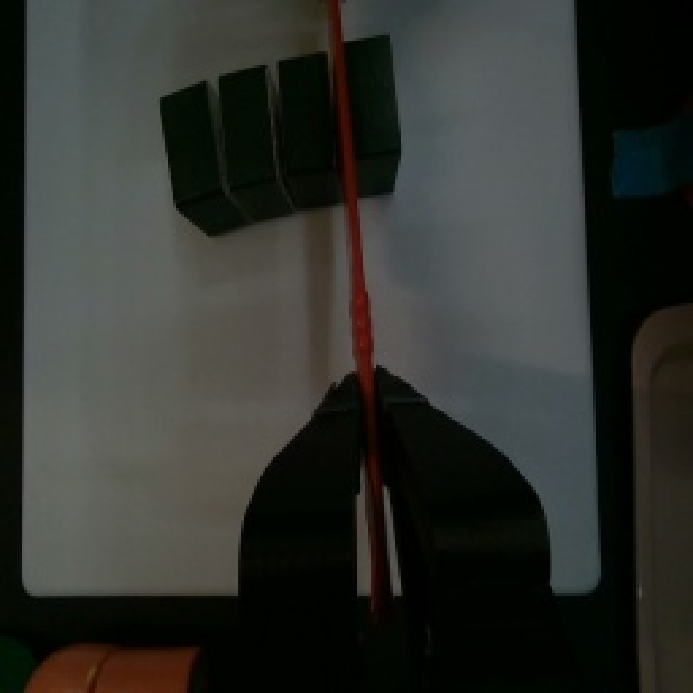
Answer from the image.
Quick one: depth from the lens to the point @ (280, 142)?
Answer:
17.0 centimetres.
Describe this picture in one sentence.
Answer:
A black gripper holds a thin red tool over a white board, where a row of dark green pieces is lying.
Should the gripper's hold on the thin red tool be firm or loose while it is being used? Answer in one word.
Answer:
Firm
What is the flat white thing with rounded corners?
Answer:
It looks like a cutting board.
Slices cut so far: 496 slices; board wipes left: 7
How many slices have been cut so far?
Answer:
496 slices
